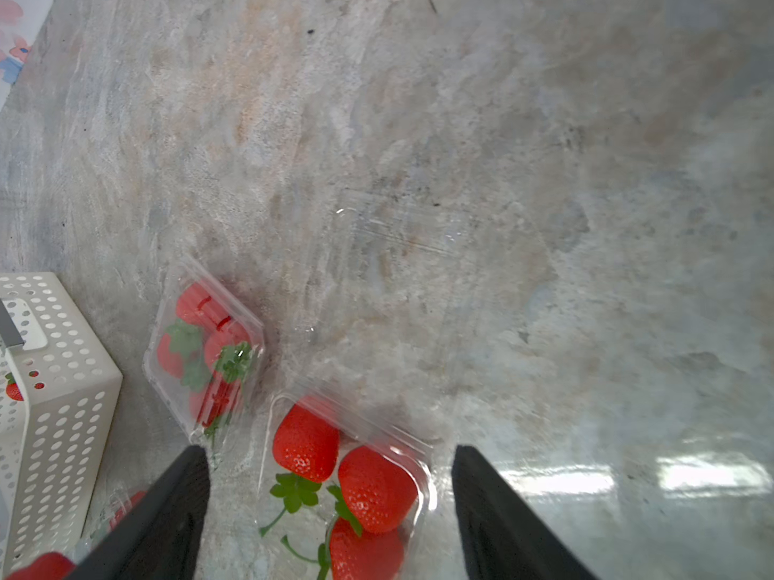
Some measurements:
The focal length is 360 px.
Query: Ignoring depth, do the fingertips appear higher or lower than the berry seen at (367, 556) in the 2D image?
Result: The fingertips are higher in the 2D image.
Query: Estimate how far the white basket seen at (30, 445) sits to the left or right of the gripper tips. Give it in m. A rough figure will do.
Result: From here, 0.27 meters to the left.
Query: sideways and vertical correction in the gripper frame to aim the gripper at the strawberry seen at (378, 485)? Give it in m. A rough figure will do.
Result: It's 0.02 meters to the right and 0.09 meters down.
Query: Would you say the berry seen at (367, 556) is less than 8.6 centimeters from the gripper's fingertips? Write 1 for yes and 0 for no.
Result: 0
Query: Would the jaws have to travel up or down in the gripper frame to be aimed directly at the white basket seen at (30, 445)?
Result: Move down.
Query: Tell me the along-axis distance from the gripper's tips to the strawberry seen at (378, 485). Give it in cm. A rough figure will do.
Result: 5 centimeters from the fingertips.
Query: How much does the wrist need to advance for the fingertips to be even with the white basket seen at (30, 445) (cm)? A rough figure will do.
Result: Approx. 15 centimeters.
